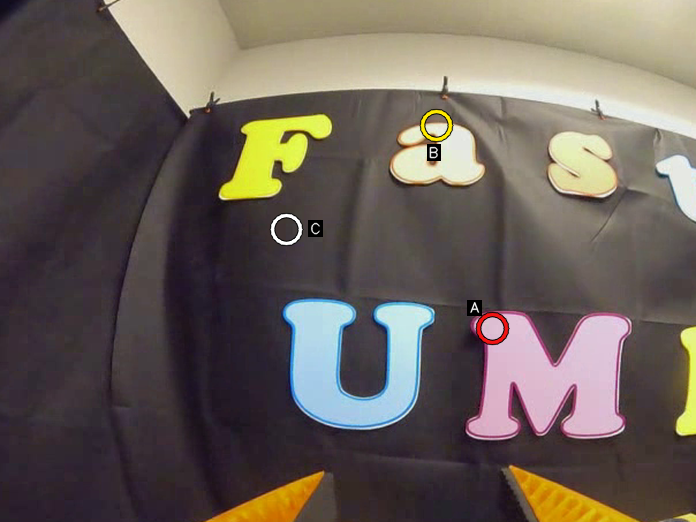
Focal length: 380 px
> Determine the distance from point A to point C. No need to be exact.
Roughly 55 centimeters.
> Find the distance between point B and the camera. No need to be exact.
Roughly 91 centimeters.
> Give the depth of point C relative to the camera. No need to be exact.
Roughly 90 centimeters.
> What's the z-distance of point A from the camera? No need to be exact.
Roughly 68 centimeters.
